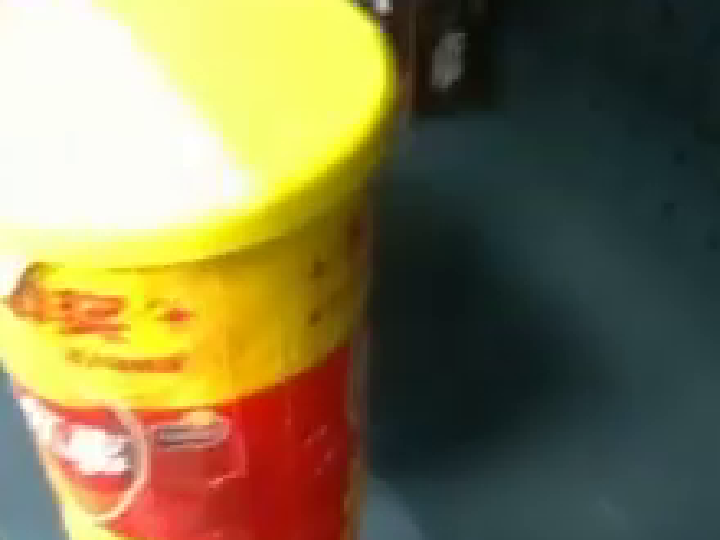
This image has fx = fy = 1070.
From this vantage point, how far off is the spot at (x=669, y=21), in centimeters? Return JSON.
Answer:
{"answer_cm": 42.8}
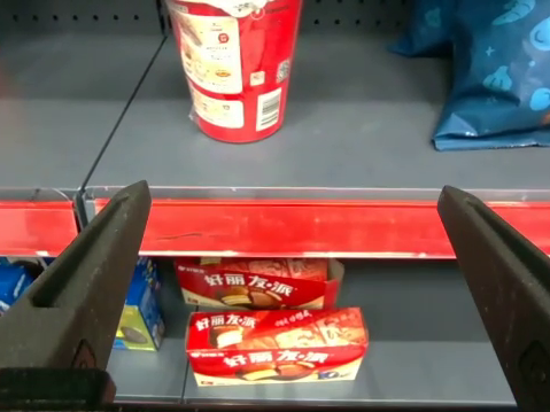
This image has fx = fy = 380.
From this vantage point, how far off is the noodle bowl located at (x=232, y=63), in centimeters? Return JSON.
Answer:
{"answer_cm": 24.2}
